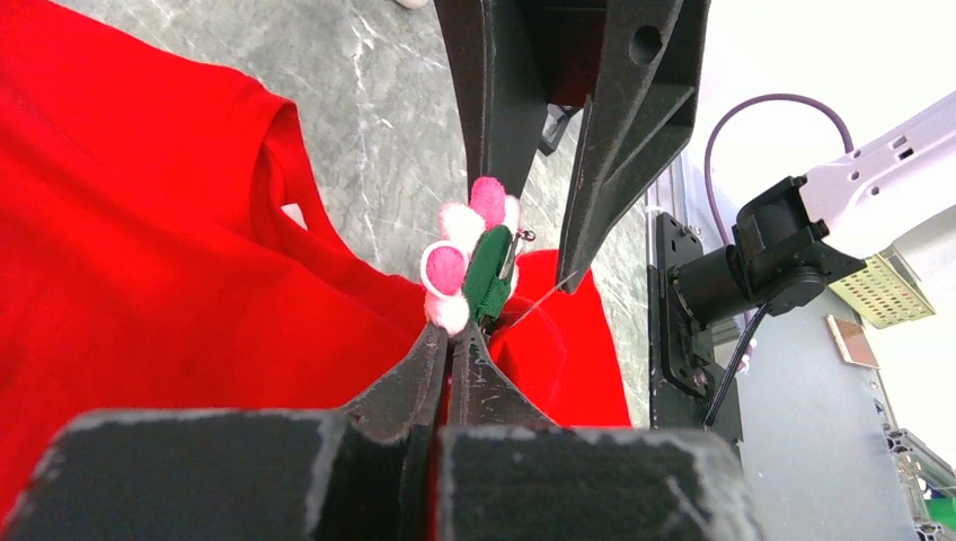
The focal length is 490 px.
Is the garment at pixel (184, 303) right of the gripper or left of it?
left
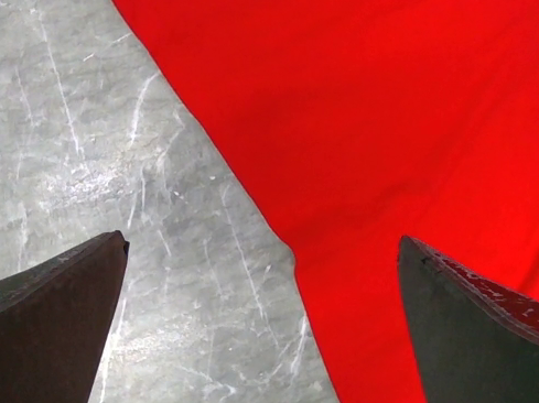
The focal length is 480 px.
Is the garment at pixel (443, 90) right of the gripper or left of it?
right
